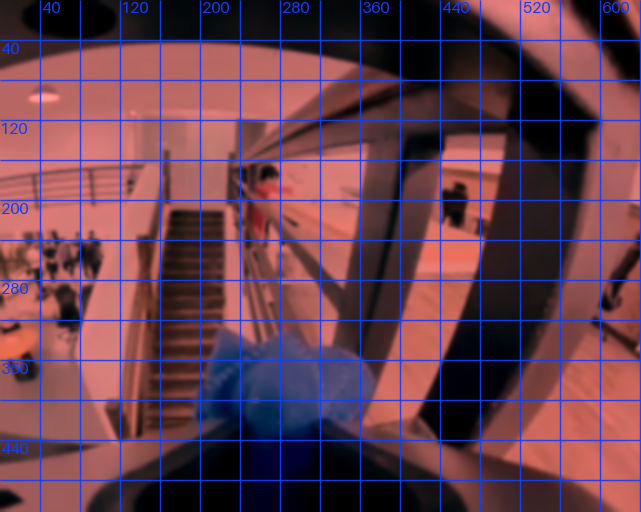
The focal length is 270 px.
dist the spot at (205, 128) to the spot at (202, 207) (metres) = 2.69
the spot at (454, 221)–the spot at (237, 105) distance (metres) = 4.71
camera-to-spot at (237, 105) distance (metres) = 5.14
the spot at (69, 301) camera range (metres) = 4.30
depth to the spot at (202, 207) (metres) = 5.57
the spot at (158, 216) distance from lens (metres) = 4.54
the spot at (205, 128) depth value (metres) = 6.59
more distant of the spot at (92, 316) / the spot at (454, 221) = spot at (454, 221)
